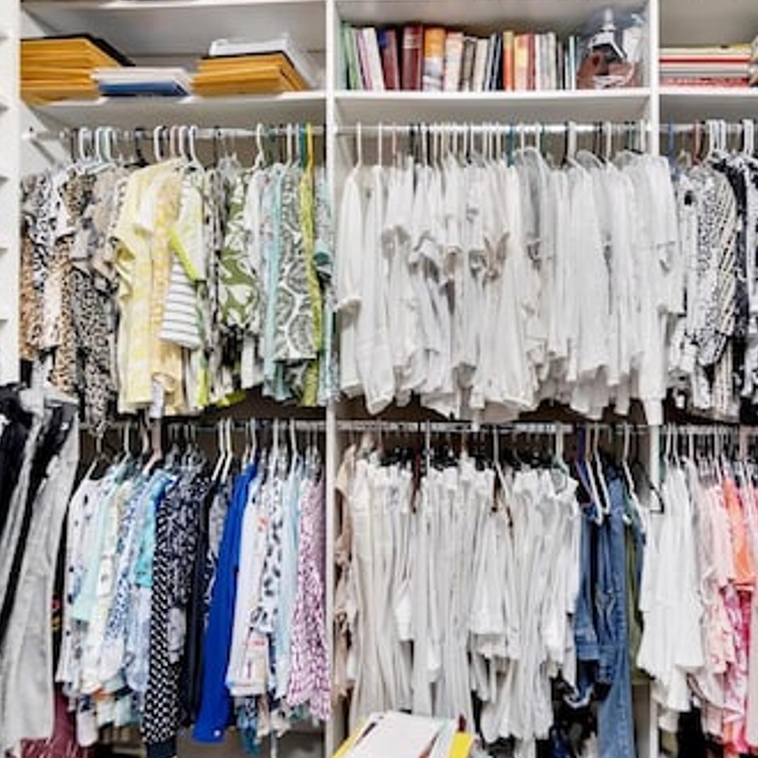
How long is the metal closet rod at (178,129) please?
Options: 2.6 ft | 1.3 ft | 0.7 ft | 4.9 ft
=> 2.6 ft
